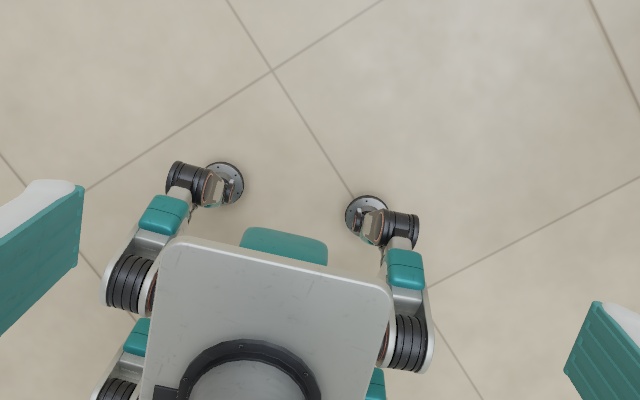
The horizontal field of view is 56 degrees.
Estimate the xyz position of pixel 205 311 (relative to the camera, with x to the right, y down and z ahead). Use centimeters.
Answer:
(-14.8, 14.4, 77.2)

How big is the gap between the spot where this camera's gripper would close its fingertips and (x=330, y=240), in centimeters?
116.9

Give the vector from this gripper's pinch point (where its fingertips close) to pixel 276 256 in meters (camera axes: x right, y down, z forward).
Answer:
(-0.059, 0.049, 0.591)

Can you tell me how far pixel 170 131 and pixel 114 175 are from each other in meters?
0.164

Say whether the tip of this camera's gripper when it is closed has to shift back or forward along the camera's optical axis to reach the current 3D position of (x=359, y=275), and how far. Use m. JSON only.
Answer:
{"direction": "forward", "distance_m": 0.595}

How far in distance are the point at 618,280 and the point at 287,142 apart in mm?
806

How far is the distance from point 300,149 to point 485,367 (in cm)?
69.2

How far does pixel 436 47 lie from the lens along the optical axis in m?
1.191

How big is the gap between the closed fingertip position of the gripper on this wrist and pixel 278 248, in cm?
66.7

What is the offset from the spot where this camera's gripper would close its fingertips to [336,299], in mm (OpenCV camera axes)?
(17, 104, 590)

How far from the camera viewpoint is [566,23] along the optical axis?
1.168 metres

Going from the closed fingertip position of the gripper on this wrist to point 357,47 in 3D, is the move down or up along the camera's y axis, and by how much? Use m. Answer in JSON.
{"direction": "up", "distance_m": 0.329}

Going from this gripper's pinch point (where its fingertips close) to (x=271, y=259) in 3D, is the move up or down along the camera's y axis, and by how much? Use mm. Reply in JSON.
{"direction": "down", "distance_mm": 52}

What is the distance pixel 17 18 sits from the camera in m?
1.199

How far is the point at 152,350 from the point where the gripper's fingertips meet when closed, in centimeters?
68.7

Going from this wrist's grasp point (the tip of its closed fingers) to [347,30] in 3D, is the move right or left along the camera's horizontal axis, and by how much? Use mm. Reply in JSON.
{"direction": "right", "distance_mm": 51}

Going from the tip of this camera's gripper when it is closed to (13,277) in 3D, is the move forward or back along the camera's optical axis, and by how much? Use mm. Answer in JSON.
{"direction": "back", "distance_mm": 39}

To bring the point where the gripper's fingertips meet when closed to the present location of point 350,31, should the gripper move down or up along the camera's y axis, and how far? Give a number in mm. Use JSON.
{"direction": "up", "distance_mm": 358}

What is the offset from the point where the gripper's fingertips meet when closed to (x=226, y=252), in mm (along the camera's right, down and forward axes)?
(-121, 43, 574)

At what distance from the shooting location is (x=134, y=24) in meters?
1.196
